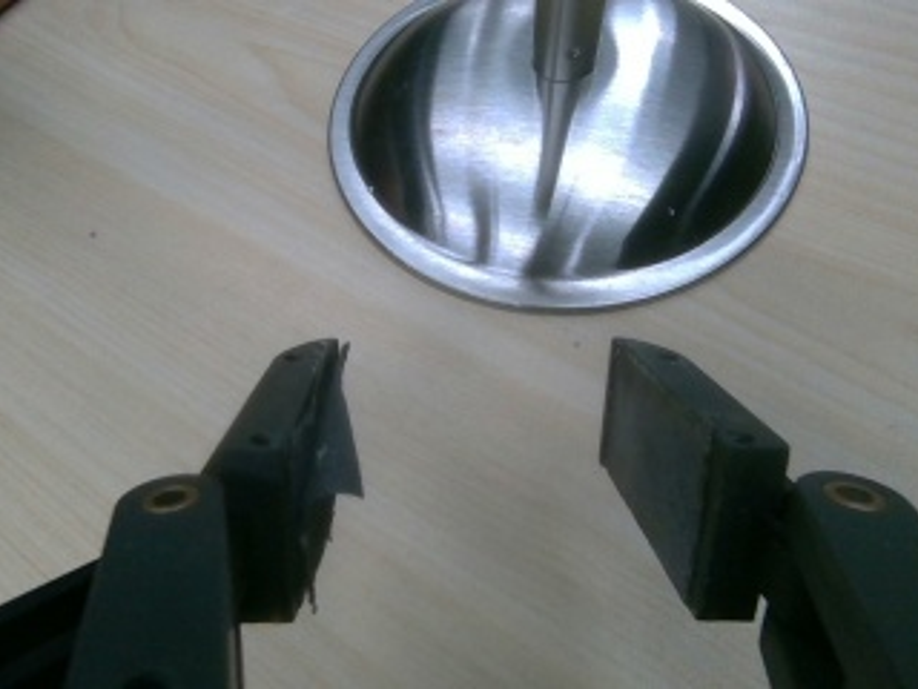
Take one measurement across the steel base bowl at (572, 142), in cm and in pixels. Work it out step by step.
Real span ≈ 13.8 cm
Opposite edges: (331, 155), (804, 155)
Span in pixels = 804 - 331 = 473 px
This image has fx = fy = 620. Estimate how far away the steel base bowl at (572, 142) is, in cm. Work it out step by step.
Depth = focal length * real span / span in pixels = 620 * 13.8 / 473 = 18.1 cm
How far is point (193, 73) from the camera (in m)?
0.226
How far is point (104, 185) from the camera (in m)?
0.208
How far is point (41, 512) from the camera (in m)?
0.162
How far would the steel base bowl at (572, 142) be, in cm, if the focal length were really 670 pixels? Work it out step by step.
Depth = focal length * real span / span in pixels = 670 * 13.8 / 473 = 19.5 cm
